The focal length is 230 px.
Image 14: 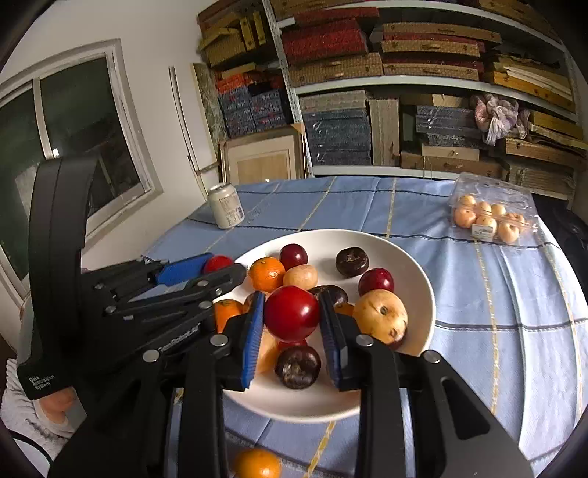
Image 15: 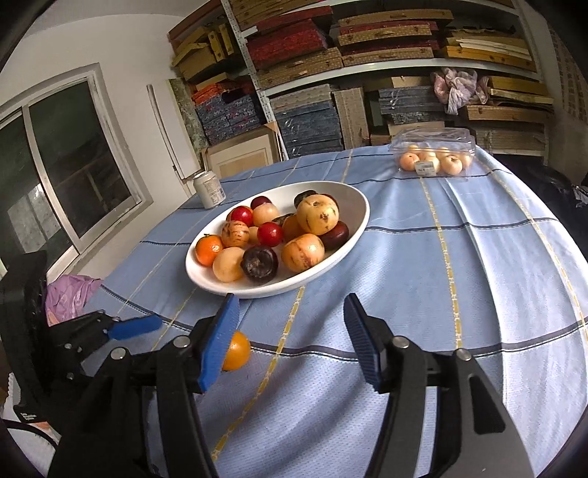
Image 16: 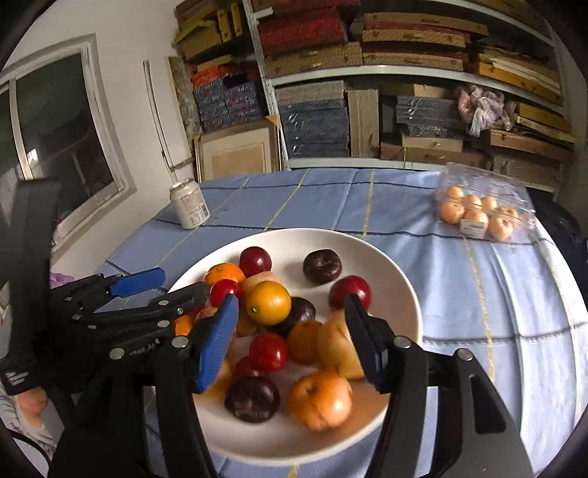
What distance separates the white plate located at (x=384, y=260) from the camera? Approximately 21.5 cm.
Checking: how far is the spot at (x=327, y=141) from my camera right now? Approximately 119.2 cm.
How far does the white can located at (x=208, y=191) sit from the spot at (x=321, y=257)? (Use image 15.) Approximately 40.7 cm.
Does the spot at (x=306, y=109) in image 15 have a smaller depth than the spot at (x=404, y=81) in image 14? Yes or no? No.
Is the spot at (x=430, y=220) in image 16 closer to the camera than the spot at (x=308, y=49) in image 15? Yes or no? Yes.
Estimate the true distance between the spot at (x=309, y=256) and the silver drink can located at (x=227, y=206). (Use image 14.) Approximately 22.4 cm.
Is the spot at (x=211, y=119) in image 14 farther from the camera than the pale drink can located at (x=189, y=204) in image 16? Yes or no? Yes.
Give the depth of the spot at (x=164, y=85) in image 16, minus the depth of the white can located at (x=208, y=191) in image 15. 54.0 cm.
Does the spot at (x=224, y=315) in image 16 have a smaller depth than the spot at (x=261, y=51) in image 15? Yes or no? Yes.
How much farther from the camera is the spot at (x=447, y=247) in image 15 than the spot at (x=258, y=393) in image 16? 8.1 cm.
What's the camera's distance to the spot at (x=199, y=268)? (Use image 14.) Approximately 18.2 cm.
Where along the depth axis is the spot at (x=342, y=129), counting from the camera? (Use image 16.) Approximately 111.8 cm.
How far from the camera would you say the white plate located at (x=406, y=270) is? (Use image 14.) Approximately 23.6 cm.
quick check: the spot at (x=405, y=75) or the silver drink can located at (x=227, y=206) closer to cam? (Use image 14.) The silver drink can located at (x=227, y=206).
